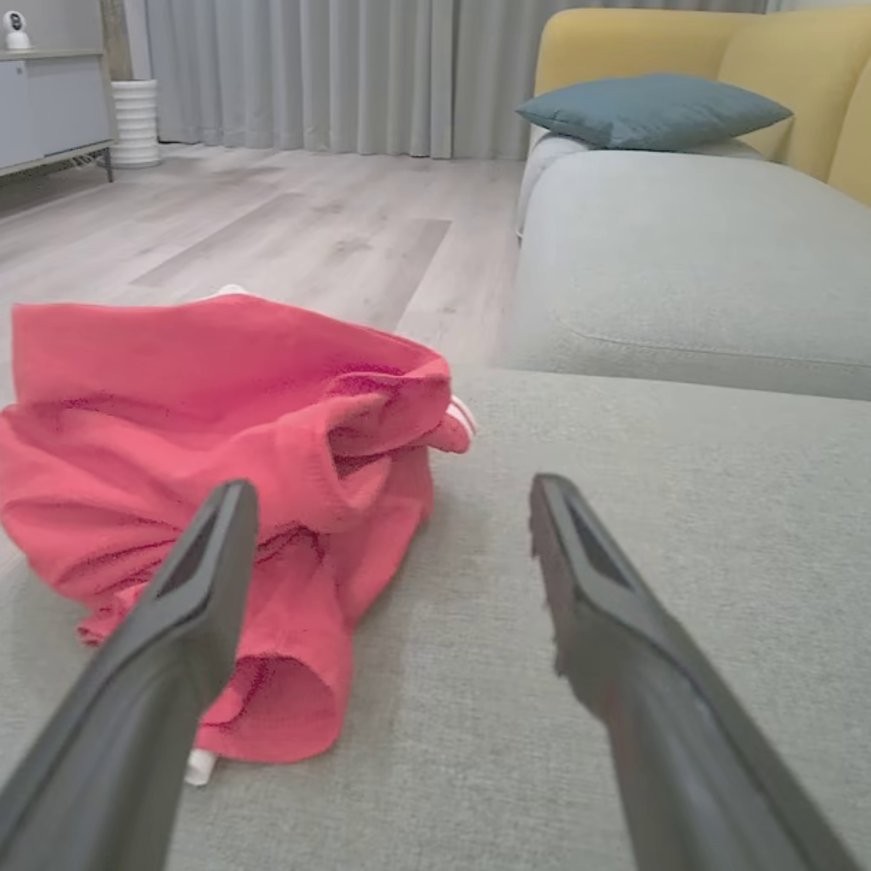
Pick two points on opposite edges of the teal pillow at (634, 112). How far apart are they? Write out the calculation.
Real size ≈ 65.0 cm
Edges: (519, 112), (790, 112)
Apparent size = 790 − 519 = 271 px
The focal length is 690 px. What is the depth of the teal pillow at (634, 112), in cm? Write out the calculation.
Distance = focal length × real size / apparent size = 690 × 65.0 / 271 = 165.5 cm
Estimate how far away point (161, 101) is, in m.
3.83
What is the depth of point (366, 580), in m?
0.27
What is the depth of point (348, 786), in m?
0.22
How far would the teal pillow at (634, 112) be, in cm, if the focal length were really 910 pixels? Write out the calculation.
Distance = focal length × real size / apparent size = 910 × 65.0 / 271 = 218.3 cm
